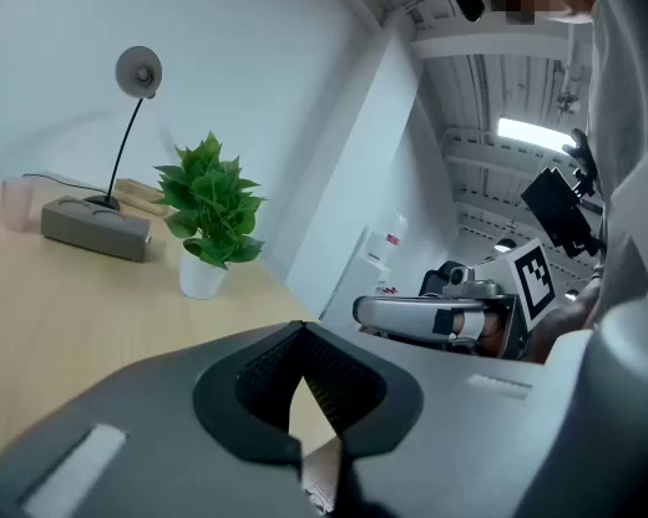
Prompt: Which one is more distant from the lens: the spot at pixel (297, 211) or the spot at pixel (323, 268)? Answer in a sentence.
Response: The spot at pixel (323, 268) is further away.

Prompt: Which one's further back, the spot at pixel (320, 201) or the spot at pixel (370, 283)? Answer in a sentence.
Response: The more distant is the spot at pixel (370, 283).

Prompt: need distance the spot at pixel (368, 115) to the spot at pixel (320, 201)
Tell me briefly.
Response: Looks like 63.5 cm.

